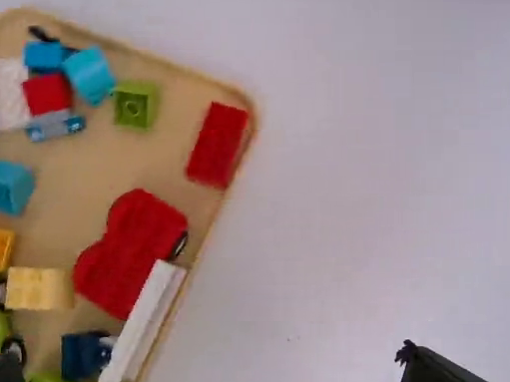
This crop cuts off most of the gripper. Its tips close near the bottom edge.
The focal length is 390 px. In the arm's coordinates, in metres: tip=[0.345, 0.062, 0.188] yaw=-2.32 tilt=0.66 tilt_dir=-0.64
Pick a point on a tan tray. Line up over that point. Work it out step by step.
Tan tray: pixel (175, 110)
Going straight down, the gripper lands at: (236, 327)
Error right in the picture: about -0.050 m
Error up in the picture: about 0.184 m
Picture right, in the arm's axes = (cos(yaw), sin(yaw)) = (cos(-2.32), sin(-2.32)) = (-0.681, -0.732)
Picture up, in the arm's axes = (-sin(yaw), cos(yaw)) = (0.732, -0.681)
Move = error right * picture right + error up * picture up = -0.050 * (-0.681, -0.732) + 0.184 * (0.732, -0.681) = (0.169, -0.089) m
New position = tip + move = (0.345, 0.062) + (0.169, -0.089) = (0.514, -0.027) m
Distance to move = sqrt(0.169^2 + (-0.089)^2) = 0.191 m
Lined up already (within 0.02 m)? 0.191 >= 0.02, so no
